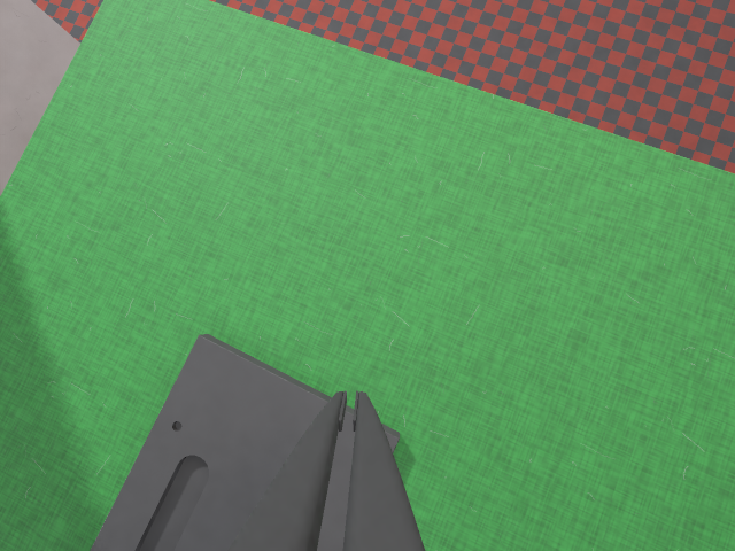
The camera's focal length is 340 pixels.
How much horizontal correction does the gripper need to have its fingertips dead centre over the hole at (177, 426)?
12.6cm
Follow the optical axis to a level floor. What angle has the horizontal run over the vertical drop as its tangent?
8 degrees
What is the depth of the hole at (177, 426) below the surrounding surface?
0.3cm
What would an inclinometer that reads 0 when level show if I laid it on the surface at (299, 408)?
0 degrees
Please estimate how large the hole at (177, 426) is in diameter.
0.6cm
